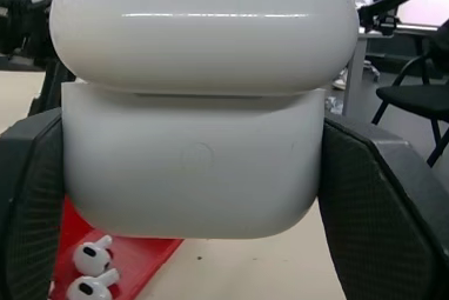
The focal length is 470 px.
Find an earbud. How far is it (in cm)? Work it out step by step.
Position in the image: (89, 297)
Edge pixels: (70, 284), (112, 297)
Size in pixels = √((112 − 70)² + (297 − 284)²) = 44 px
Actual size ≈ 1.9 cm
Depth = focal length × actual size / size in pixels = 470 × 1.9 / 44 = 20.3 cm
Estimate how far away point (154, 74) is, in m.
0.079
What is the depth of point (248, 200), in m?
0.085
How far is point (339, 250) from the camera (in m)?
0.083
